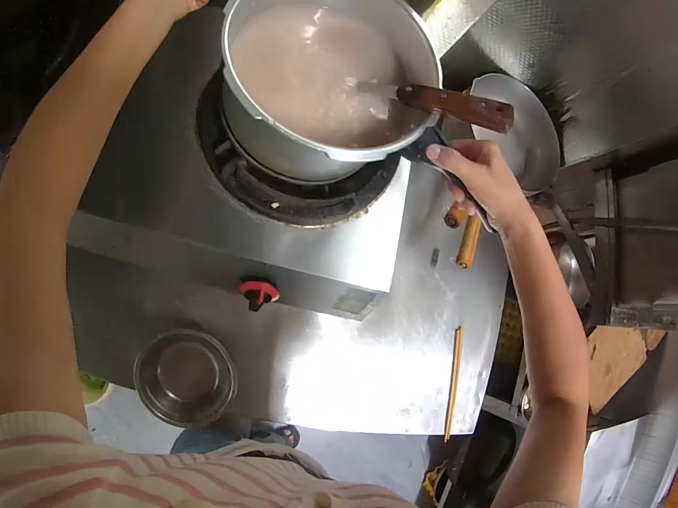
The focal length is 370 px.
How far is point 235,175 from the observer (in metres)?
0.434

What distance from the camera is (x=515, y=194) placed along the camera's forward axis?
1.063 feet

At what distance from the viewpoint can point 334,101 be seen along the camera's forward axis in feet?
1.250

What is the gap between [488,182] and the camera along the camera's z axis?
0.324m

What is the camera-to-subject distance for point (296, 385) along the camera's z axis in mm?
623

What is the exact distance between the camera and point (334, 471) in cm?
130.1

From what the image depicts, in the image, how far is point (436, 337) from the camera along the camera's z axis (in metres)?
0.685

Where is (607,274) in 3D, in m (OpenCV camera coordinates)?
(0.520, 0.045, 0.557)

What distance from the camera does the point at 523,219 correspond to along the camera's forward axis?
0.328 metres

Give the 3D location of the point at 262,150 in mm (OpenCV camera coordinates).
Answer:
(-87, -120, 403)

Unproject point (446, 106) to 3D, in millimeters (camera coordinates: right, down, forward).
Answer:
(107, -139, 318)

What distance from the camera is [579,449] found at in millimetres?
261
